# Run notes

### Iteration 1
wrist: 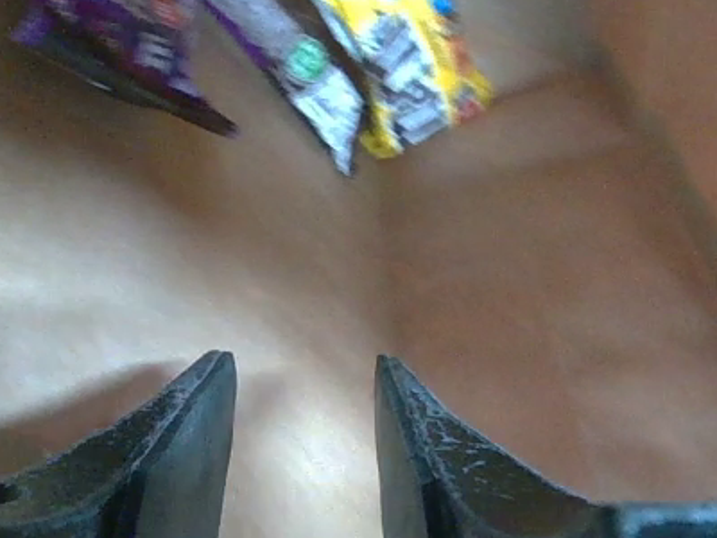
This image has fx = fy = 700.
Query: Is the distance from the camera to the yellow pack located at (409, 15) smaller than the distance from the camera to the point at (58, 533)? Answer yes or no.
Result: no
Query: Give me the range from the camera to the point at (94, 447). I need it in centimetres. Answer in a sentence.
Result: In this image, the depth of the point at (94, 447) is roughly 9.2cm.
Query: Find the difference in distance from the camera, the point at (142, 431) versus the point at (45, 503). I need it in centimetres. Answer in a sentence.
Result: The point at (142, 431) is farther from the camera than the point at (45, 503) by 2.6cm.

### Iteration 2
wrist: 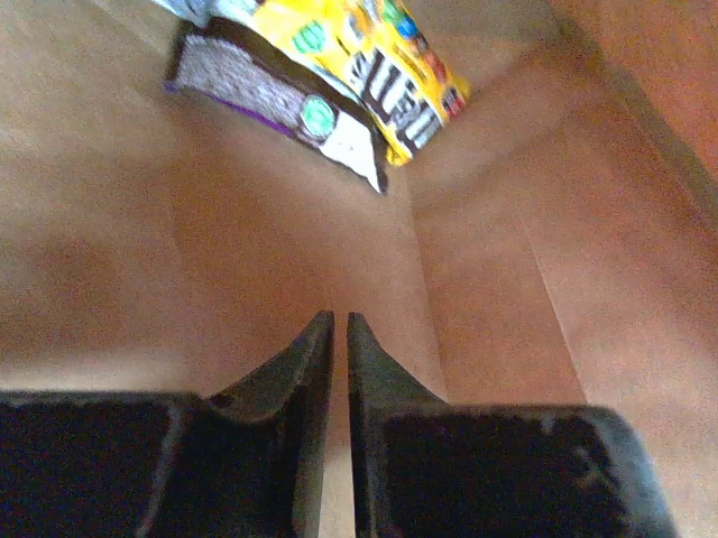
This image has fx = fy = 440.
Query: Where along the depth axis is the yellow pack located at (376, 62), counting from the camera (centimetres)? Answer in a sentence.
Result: The yellow pack located at (376, 62) has a depth from the camera of 21.6cm.
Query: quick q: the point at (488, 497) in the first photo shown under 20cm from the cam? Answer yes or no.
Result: yes

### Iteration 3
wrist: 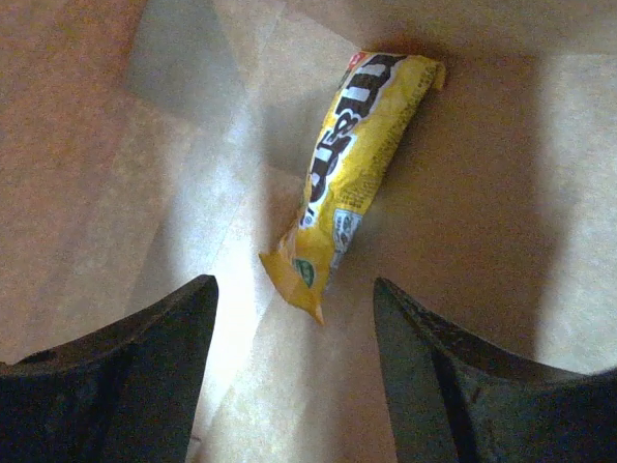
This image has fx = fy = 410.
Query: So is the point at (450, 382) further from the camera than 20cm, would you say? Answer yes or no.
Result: no
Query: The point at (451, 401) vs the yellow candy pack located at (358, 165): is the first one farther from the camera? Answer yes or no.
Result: no
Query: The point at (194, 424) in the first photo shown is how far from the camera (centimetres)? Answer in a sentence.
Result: From the lens, the point at (194, 424) in the first photo shown is about 10.7cm away.
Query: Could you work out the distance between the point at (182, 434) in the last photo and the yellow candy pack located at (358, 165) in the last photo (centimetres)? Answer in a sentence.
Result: distance from the point at (182, 434) in the last photo to the yellow candy pack located at (358, 165) in the last photo is roughly 11.4cm
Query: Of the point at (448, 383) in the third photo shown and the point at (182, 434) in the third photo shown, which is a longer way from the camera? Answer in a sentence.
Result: In terms of distance to the camera, between the point at (448, 383) in the third photo shown and the point at (182, 434) in the third photo shown the larger belongs to the point at (182, 434) in the third photo shown.
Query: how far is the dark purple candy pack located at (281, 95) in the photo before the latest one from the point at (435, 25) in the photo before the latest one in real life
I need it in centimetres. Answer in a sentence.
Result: The actual distance between the point at (435, 25) in the photo before the latest one and the dark purple candy pack located at (281, 95) in the photo before the latest one is close to 11.3cm.
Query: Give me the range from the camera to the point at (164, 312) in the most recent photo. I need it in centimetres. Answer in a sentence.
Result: From the lens, the point at (164, 312) in the most recent photo is about 10.6cm away.
